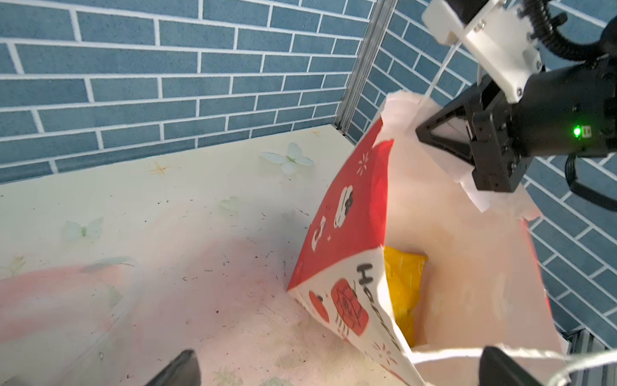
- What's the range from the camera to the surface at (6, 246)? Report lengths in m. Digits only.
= 0.384
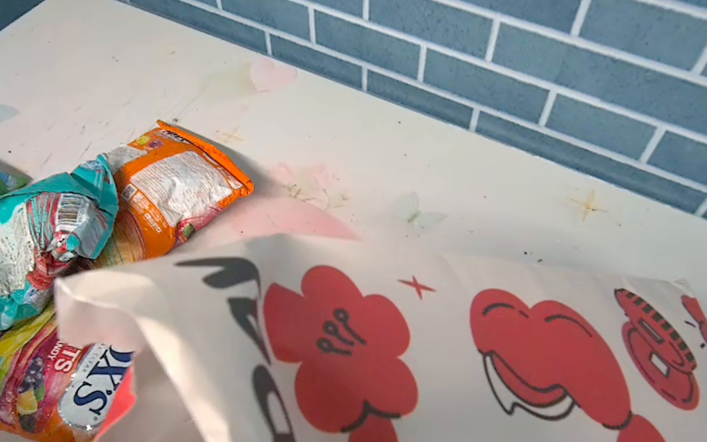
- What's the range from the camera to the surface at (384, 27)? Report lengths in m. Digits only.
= 0.536
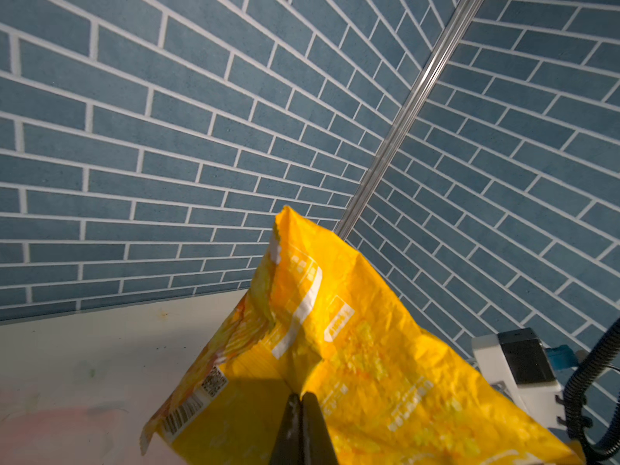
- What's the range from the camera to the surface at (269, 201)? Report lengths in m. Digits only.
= 0.605
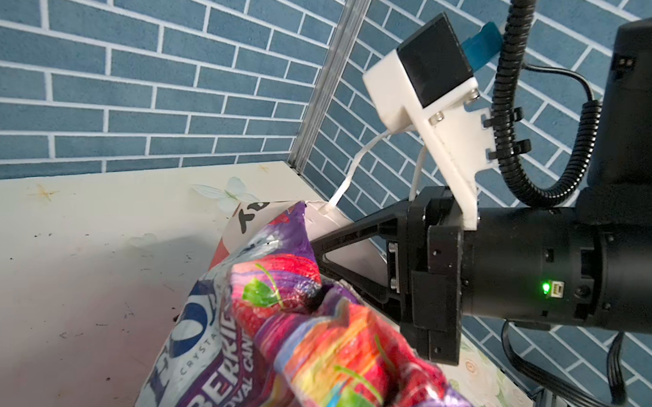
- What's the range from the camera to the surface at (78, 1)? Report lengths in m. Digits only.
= 0.418
